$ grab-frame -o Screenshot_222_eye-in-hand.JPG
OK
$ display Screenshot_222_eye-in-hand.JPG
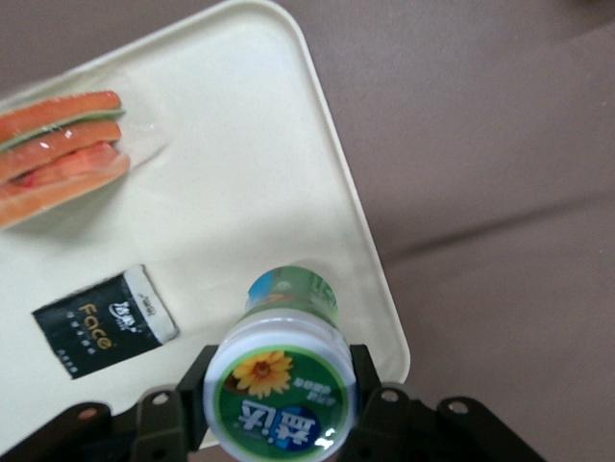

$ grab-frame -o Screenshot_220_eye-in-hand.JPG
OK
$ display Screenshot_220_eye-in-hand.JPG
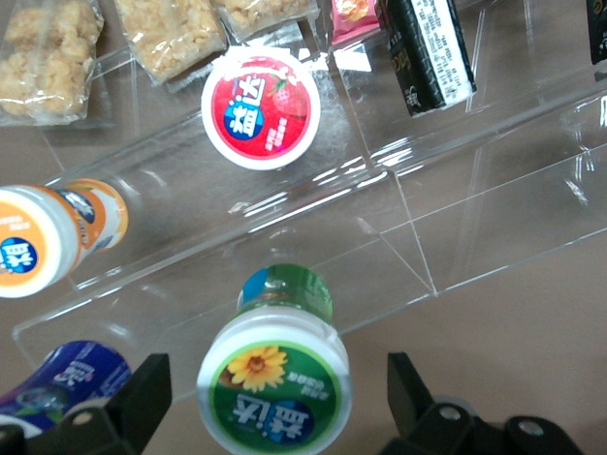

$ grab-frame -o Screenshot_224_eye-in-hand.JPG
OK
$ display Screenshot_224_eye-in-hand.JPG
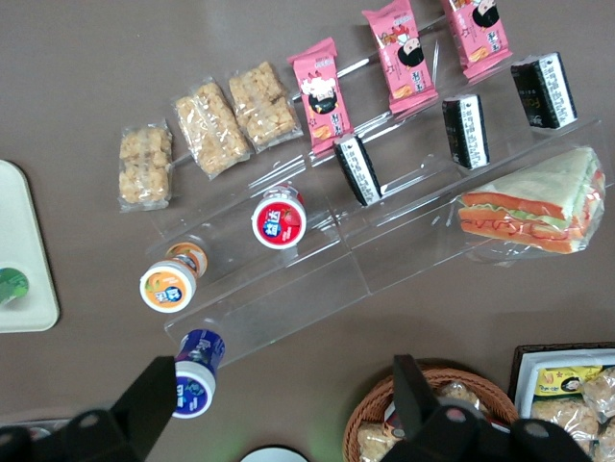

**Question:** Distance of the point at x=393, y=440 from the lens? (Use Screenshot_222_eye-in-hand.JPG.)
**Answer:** 81 mm

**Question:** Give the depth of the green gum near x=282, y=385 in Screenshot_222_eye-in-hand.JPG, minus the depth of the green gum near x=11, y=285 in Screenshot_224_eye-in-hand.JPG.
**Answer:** -412 mm

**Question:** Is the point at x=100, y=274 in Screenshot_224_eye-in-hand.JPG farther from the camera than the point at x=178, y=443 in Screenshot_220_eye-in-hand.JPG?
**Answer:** yes

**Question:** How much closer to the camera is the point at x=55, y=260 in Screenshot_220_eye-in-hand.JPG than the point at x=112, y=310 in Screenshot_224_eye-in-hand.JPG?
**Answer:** 399 mm

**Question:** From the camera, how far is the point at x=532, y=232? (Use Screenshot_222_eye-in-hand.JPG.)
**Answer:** 231 mm

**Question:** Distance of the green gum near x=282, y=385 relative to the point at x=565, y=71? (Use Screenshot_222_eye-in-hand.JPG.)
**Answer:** 229 mm

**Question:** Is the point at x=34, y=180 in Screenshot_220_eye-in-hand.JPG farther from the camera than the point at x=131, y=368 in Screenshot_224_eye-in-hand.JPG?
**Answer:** no

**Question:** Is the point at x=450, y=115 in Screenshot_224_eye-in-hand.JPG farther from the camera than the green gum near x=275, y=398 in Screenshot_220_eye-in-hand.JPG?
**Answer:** yes

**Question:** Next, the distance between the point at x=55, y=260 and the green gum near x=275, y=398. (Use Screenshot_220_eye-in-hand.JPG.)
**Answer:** 132 mm

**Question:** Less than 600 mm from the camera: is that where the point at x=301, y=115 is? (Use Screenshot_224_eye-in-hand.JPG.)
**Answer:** yes

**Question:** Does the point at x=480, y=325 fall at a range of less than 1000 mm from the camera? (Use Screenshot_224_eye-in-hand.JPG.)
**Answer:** yes

